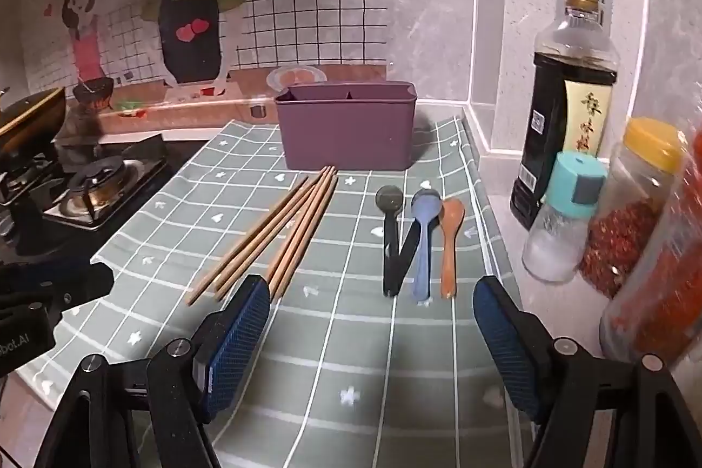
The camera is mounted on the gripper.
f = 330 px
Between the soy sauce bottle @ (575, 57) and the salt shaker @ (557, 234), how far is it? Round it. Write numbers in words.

sixteen centimetres

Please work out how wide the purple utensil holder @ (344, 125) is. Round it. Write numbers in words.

eighteen centimetres

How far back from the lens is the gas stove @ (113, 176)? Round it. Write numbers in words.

forty-one centimetres

